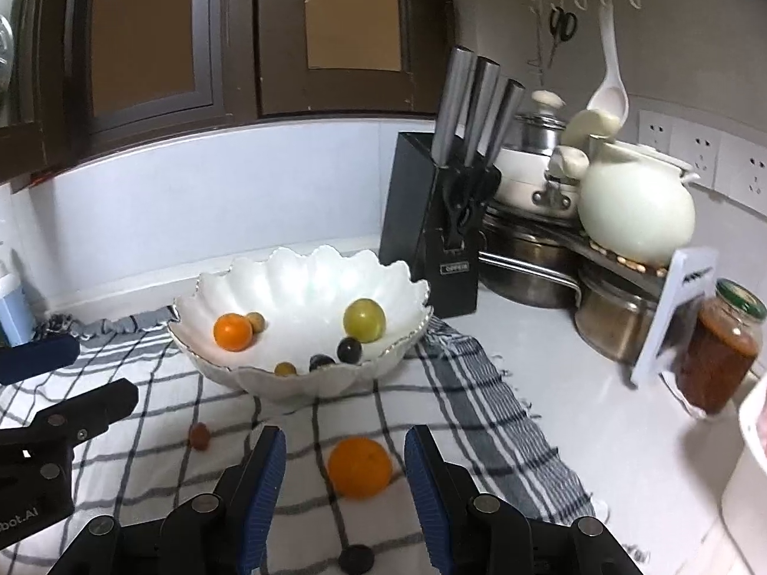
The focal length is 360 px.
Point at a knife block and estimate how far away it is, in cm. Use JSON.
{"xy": [432, 238], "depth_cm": 40.5}
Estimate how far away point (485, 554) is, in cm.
6.3
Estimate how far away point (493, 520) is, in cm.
7.0
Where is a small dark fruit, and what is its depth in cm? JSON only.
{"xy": [356, 560], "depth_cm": 19.4}
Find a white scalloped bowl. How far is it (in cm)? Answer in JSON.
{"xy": [246, 291], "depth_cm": 46.6}
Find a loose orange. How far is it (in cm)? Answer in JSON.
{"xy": [359, 468], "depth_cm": 23.4}
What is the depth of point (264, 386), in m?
0.286
